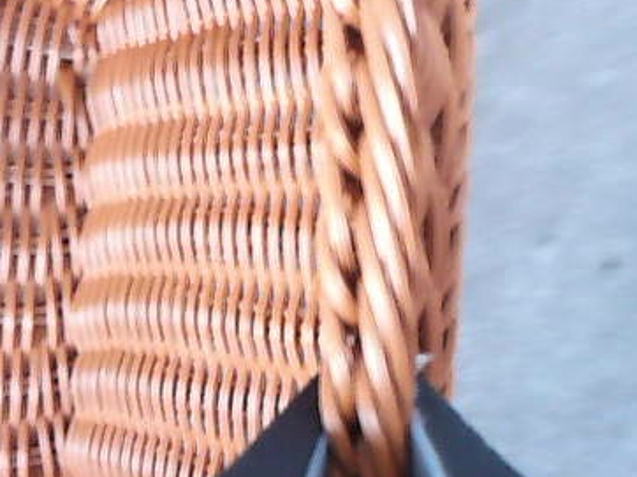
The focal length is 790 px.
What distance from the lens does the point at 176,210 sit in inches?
8.82

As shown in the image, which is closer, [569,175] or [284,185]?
[284,185]

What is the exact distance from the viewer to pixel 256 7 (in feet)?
0.72

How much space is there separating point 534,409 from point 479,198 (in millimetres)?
80

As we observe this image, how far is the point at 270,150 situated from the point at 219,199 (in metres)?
0.02

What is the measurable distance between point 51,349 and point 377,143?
173 mm

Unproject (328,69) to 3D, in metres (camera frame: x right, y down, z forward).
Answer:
(0.001, -0.024, 0.111)

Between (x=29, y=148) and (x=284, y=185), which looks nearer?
(x=284, y=185)

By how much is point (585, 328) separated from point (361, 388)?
0.622 ft

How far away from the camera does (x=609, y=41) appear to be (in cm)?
28.6

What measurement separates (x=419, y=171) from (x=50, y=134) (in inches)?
7.10

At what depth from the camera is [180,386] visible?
210 millimetres

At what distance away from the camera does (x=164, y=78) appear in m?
0.24

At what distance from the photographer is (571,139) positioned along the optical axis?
0.938 ft

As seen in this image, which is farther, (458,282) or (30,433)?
(30,433)

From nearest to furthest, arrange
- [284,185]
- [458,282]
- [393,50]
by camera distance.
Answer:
[393,50] < [458,282] < [284,185]

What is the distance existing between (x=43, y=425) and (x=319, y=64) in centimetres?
13.3

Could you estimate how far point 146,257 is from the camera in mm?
228

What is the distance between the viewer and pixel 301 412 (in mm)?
114

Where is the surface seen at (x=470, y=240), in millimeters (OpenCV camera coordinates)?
(57, 1, 295)

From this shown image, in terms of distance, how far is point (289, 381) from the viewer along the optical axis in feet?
0.62

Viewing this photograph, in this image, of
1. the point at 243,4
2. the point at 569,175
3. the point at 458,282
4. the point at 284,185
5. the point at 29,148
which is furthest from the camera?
the point at 569,175

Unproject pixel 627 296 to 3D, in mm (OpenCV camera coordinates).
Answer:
(106, 20, 266)
